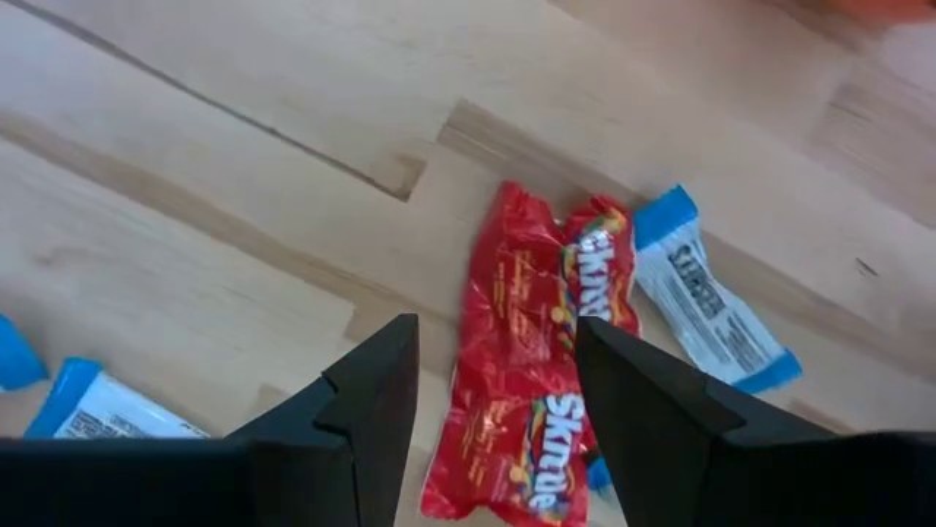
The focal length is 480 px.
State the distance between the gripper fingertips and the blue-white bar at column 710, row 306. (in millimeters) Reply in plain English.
Around 104 millimeters to the blue-white bar at column 710, row 306.
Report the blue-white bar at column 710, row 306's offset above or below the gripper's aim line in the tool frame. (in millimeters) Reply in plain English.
Move 22 millimeters down.
